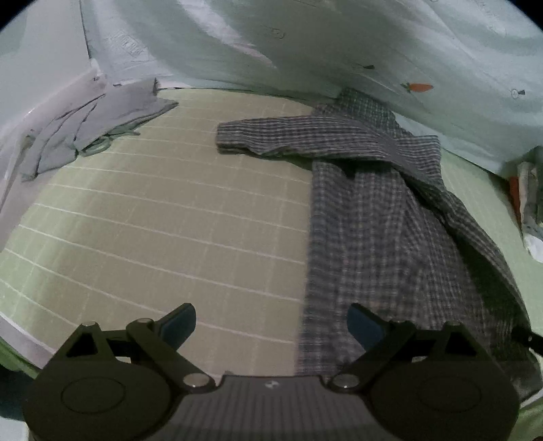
Tell me which of the blue-grey plaid shirt near (384,217) and the pale carrot-print sheet near (305,44) is more distant from the lens.
1. the blue-grey plaid shirt
2. the pale carrot-print sheet
-> 2.
How much distance separates the camera from the crumpled grey garment near (92,132)?
1. 0.648 m
2. 0.346 m
-> 2.
From where the camera is, is the point at (432,193) the more distant one compared to the point at (277,318)?
1. Yes
2. No
-> 1.
